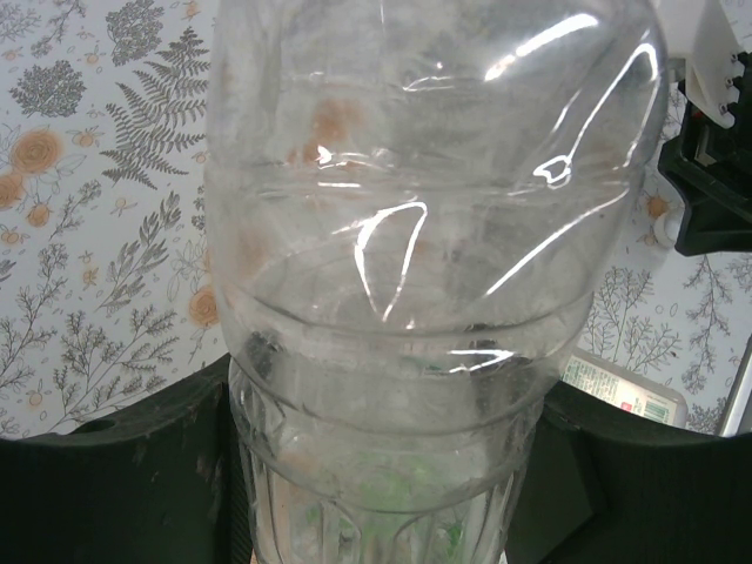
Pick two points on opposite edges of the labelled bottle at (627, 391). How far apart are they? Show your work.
True span ≈ 8.4 cm
Endpoints: (567, 364), (685, 417)
Span in pixels = √((685 - 567)² + (417 - 364)²) = 129 px
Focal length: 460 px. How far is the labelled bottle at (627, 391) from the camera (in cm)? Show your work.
Distance = focal length × true span / span in pixels = 460 × 8.4 / 129 = 30.0 cm
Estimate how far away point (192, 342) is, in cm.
34.5
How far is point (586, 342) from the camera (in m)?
0.345
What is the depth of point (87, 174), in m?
0.378
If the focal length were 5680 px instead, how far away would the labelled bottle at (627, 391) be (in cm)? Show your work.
Distance = focal length × true span / span in pixels = 5680 × 8.4 / 129 = 369.9 cm
